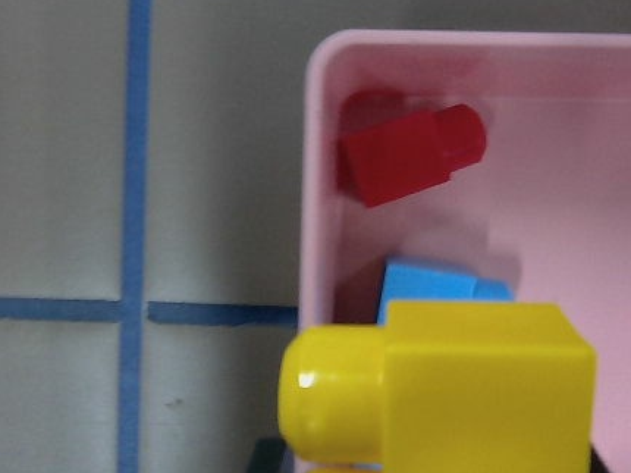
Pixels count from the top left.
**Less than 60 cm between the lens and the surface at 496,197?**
Yes.

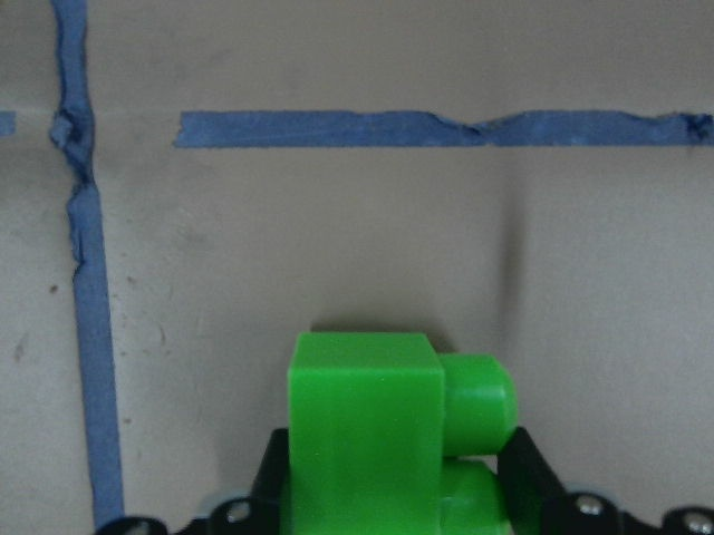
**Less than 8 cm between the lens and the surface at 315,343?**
No.

